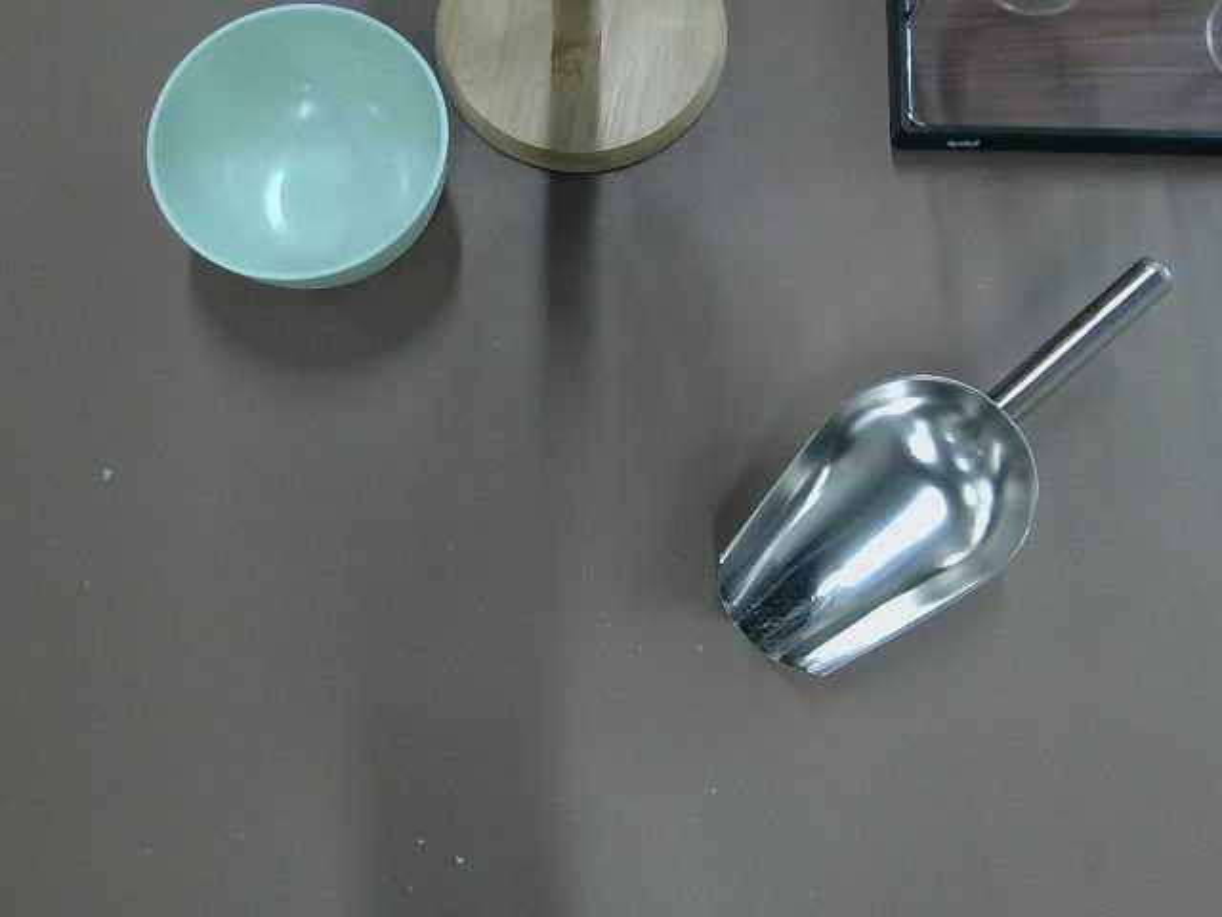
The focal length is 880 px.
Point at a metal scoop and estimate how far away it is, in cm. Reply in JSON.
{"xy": [902, 507], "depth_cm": 39.8}
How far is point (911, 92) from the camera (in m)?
0.452
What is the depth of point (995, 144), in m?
0.451
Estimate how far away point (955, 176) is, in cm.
45.4
